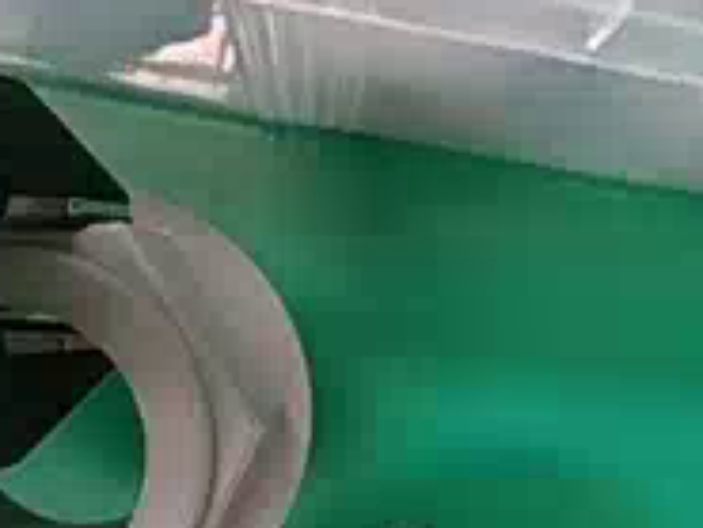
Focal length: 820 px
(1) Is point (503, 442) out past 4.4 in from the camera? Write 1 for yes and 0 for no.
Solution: 1
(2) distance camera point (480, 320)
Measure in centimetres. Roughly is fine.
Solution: 25
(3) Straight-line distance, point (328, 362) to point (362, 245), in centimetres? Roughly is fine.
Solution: 4
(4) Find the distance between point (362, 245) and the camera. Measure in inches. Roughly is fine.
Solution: 10
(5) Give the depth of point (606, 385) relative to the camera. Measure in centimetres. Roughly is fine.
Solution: 24
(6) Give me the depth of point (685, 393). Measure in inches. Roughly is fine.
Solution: 10
